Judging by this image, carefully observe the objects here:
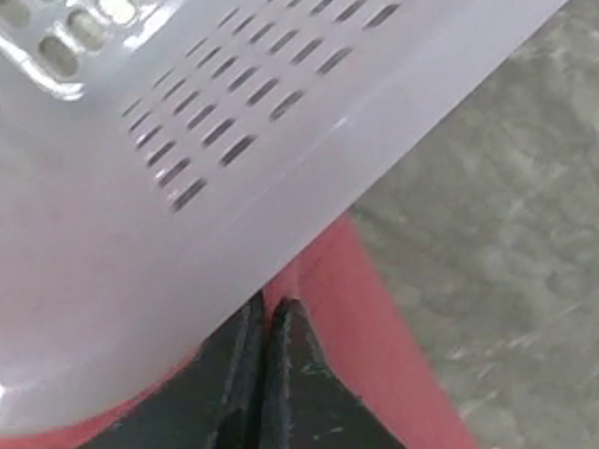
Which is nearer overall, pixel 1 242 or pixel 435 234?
pixel 1 242

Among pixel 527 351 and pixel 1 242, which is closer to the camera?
pixel 1 242

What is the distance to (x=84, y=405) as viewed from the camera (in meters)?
0.116

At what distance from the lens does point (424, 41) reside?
0.119 metres

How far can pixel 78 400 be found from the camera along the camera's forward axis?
4.55 inches

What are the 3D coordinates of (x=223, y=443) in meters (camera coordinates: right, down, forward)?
(-0.008, 0.022, 0.084)

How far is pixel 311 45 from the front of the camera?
146 mm

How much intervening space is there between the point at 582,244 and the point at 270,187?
0.500 feet

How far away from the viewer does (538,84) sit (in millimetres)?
233

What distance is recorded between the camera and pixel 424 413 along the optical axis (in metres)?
0.234

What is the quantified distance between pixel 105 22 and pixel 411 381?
12.6 centimetres

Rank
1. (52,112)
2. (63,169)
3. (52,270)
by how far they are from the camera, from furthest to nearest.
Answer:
(52,112)
(63,169)
(52,270)

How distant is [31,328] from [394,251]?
0.130 m

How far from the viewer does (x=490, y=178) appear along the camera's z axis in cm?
23.4

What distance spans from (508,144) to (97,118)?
112 millimetres

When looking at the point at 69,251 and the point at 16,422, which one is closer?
the point at 16,422

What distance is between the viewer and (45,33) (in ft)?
0.673

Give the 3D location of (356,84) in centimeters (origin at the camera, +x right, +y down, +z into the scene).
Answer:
(0.8, -2.0, 12.2)

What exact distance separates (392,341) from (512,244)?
4.4 cm

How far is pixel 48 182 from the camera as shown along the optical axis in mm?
172

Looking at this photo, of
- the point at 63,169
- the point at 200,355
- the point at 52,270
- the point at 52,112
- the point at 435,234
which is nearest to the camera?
the point at 200,355

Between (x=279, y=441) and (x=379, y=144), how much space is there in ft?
0.160

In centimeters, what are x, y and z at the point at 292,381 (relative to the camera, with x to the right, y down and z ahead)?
(-0.1, 1.9, 10.2)
